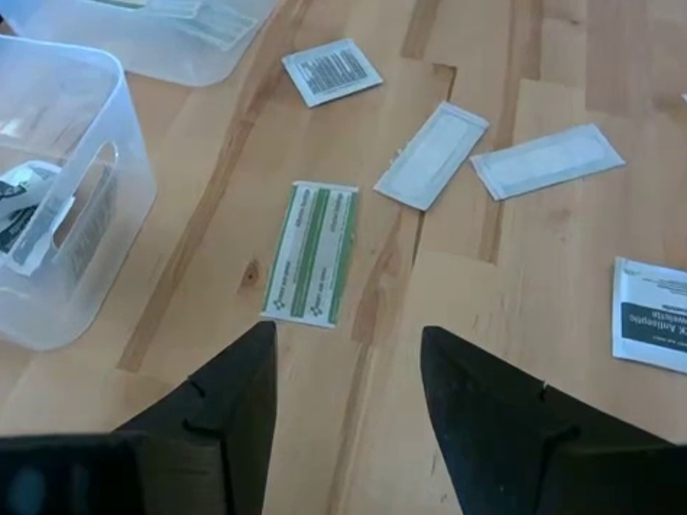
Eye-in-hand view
What's the as-the-crow-flies distance from point (362, 45) to the green-striped strip packet @ (311, 271)?

roughly 7.5 inches

From where this photo was taken, how far away is the green-striped strip packet @ (311, 271)?

Around 10.1 inches.

Which is more close to camera, point (362, 45) or point (71, 382)?

Looks like point (71, 382).

